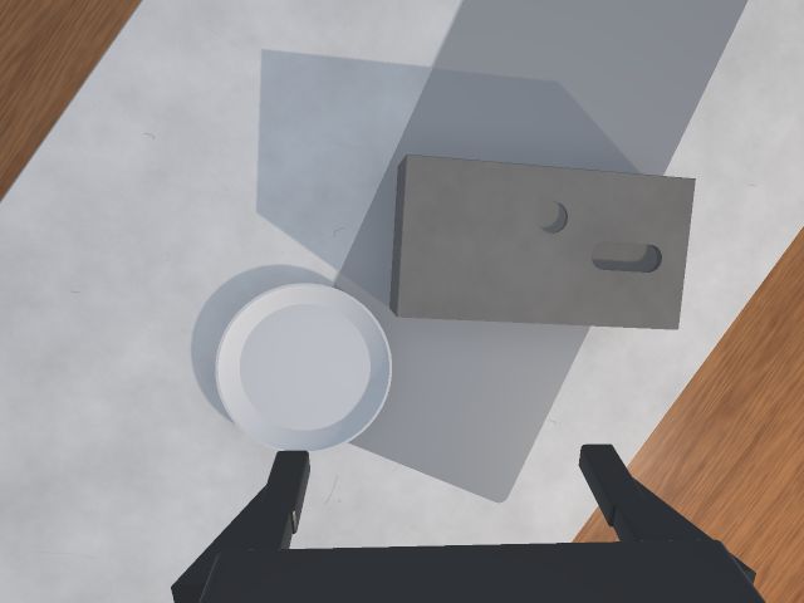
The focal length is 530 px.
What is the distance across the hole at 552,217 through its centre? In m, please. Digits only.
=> 0.02
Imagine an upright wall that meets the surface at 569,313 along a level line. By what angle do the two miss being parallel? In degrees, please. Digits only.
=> 90
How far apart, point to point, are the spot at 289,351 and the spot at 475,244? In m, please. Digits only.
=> 0.17
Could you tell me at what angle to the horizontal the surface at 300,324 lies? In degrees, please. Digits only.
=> 0
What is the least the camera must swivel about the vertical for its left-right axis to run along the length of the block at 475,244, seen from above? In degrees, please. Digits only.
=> 4
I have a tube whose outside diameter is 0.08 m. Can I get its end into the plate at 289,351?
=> yes
